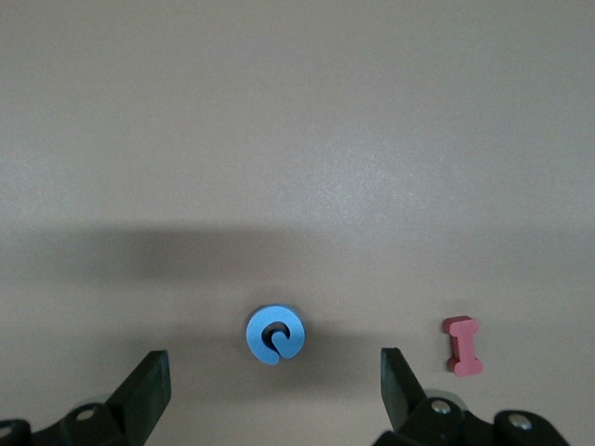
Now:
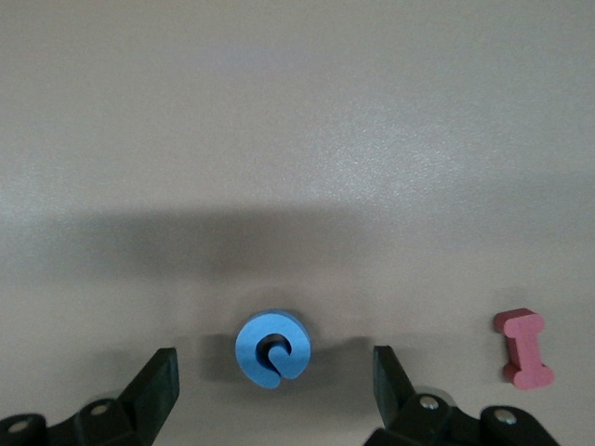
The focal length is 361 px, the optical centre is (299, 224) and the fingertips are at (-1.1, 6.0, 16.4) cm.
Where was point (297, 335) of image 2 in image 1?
[295, 324]
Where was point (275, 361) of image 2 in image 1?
[277, 344]
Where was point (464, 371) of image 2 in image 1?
[419, 361]
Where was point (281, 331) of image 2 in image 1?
[283, 320]
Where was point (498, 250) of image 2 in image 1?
[450, 270]
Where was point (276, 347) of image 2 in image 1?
[278, 332]
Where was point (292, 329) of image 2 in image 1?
[292, 319]
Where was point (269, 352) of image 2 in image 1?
[273, 336]
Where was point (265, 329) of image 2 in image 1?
[271, 318]
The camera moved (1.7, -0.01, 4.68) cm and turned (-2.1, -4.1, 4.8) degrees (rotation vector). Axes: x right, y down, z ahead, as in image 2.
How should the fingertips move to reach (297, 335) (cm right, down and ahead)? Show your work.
In image 1: (295, 324)
Lens distortion: small
Without the rotation = (295, 324) rotated by (2.1, 4.1, -4.8) degrees = (329, 309)
Disparity in x = 329 - 297 = 32 px
Pixels from centre = 329 - 299 = 30 px
Depth = (focal length · move right - pixels from centre · move ahead) / disparity = (361 · 1.7 - 30 · 4.68) / 32 = (613.7 - 140.4) / 32 = 473.3 / 32 = 14.8 cm
Right of the camera = (x - centre x) · depth / focal length = (297 - 299) · 14.8 / 361 = -0.1 cm
Down from the camera = (y - centre y) · depth / focal length = (335 - 224) · 14.8 / 361 = 4.6 cm
Offset = (right, down, depth) - fingertips = (-0.1, 4.6, 14.8) - (-1.1, 6.0, 16.4) = (1.0, -1.4, -1.6) cm
Between the fingers? maybe
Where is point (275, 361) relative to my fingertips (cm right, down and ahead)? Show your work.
In image 1: (277, 344)
Lens distortion: small
Without the rotation = (277, 344) rotated by (2.1, 4.1, -4.8) degrees = (312, 330)
Disparity in x = 312 - 275 = 37 px
Pixels from centre = 312 - 299 = 13 px
Depth = (focal length · move right - pixels from centre · move ahead) / disparity = (361 · 1.7 - 13 · 4.68) / 37 = (613.7 - 60.84) / 37 = 552.86 / 37 = 14.9 cm
Right of the camera = (x - centre x) · depth / focal length = (275 - 299) · 14.9 / 361 = -1.0 cm
Down from the camera = (y - centre y) · depth / focal length = (361 - 224) · 14.9 / 361 = 5.7 cm
Offset = (right, down, depth) - fingertips = (-1.0, 5.7, 14.9) - (-1.1, 6.0, 16.4) = (0.1, -0.3, -1.5) cm
Between the fingers? yes
